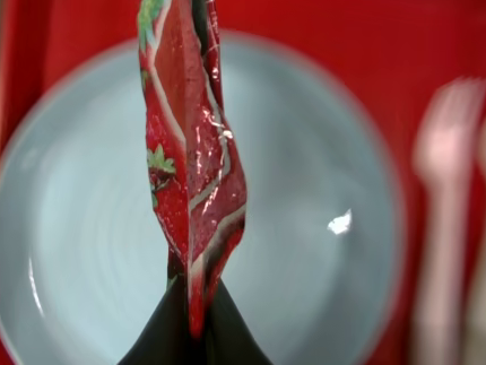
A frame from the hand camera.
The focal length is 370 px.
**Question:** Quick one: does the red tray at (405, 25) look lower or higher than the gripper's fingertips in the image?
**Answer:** Higher

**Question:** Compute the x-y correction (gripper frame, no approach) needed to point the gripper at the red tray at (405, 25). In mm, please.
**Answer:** Right 94 mm, up 55 mm

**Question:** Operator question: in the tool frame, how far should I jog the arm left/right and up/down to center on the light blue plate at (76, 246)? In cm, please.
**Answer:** Left 5.1 cm, down 2.5 cm

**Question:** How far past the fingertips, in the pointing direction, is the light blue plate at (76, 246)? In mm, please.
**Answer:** About 49 mm

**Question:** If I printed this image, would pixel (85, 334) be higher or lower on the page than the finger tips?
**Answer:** Lower

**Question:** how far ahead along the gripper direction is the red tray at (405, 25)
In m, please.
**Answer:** About 0.107 m

